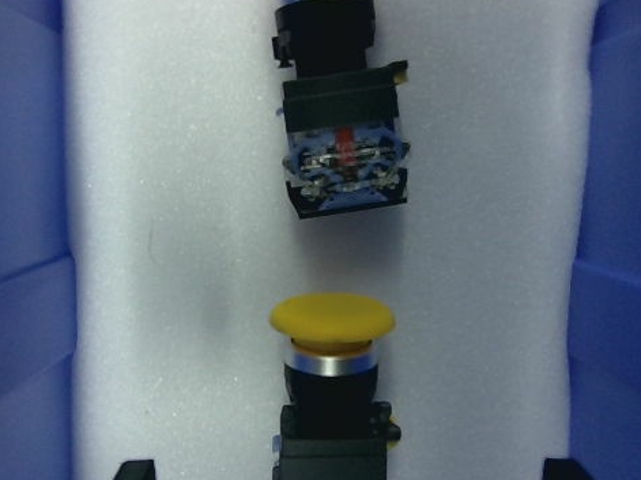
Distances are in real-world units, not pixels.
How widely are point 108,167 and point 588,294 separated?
161 mm

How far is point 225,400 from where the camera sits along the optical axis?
21.7 centimetres

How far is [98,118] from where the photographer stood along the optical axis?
0.669ft

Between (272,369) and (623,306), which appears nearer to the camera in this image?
(623,306)

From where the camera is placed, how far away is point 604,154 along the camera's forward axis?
19.9cm

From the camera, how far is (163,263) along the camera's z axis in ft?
0.692

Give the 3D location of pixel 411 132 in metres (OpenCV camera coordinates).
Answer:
(0.030, -0.035, 0.209)

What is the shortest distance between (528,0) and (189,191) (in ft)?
0.413

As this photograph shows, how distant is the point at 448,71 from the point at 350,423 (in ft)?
0.383

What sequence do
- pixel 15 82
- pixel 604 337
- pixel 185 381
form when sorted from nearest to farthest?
pixel 15 82, pixel 604 337, pixel 185 381

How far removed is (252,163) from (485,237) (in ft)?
0.268

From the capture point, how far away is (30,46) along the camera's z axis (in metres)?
0.181

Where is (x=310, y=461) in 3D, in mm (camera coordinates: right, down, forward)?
(-3, 67, 189)

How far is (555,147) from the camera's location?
0.691 ft

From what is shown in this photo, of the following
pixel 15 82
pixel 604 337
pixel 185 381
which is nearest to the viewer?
pixel 15 82

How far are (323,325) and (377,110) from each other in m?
0.066

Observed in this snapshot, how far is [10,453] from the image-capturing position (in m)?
0.171

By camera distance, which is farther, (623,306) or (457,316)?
(457,316)

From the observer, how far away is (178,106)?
0.672 feet

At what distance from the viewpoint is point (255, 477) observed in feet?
0.721

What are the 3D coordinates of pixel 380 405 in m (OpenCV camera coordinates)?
(0.020, 0.055, 0.210)
